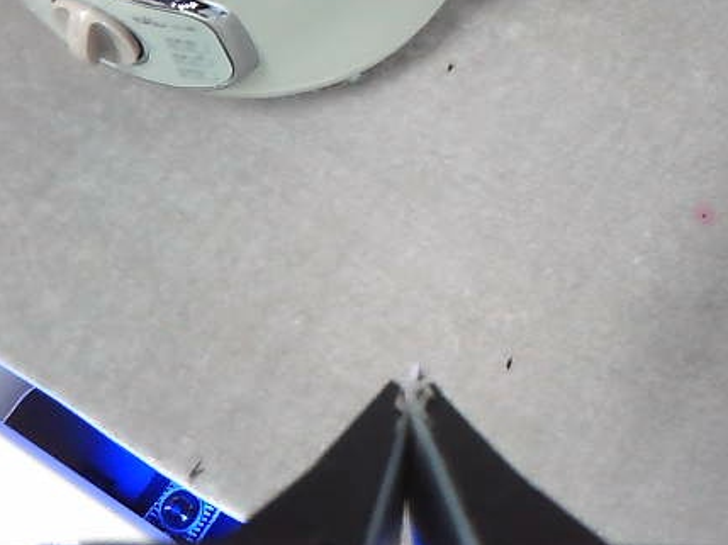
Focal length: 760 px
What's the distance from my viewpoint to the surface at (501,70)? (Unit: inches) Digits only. 16.5
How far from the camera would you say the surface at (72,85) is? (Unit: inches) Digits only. 16.8
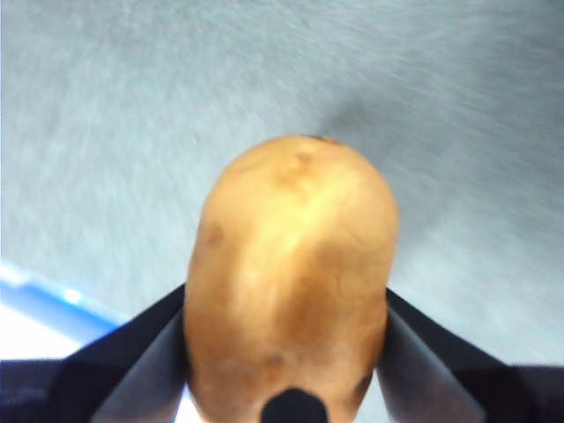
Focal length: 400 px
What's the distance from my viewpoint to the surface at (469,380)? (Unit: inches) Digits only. 2.9
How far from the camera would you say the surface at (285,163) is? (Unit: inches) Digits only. 3.7
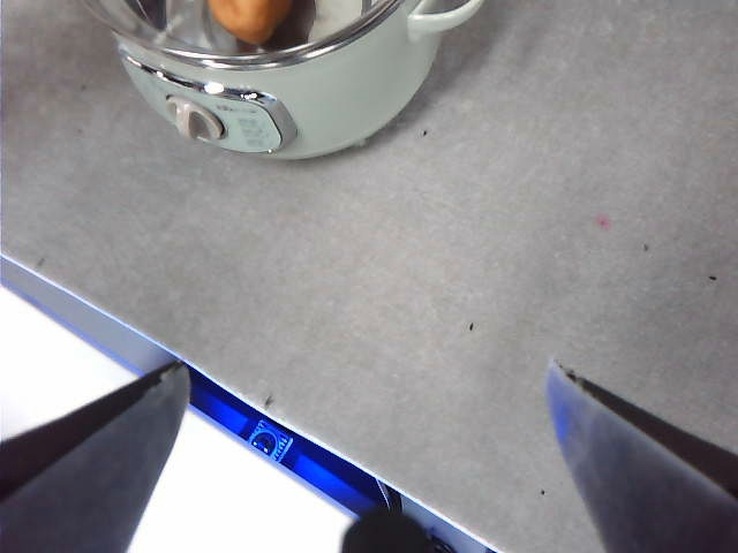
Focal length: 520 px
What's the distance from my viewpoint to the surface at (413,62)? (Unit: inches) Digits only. 14.6
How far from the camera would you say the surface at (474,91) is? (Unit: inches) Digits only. 17.4
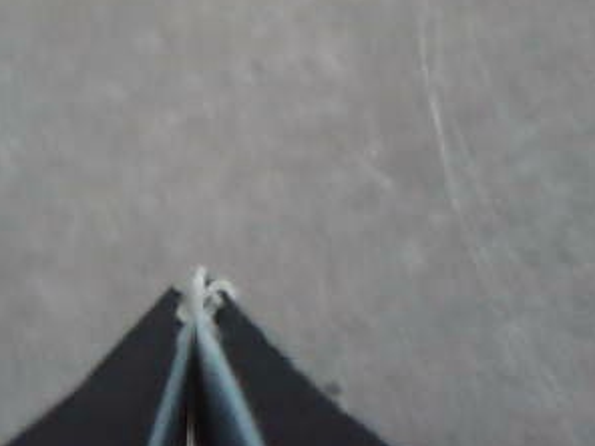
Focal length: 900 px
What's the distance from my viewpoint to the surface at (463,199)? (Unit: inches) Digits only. 15.2
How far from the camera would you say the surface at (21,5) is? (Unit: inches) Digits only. 23.7
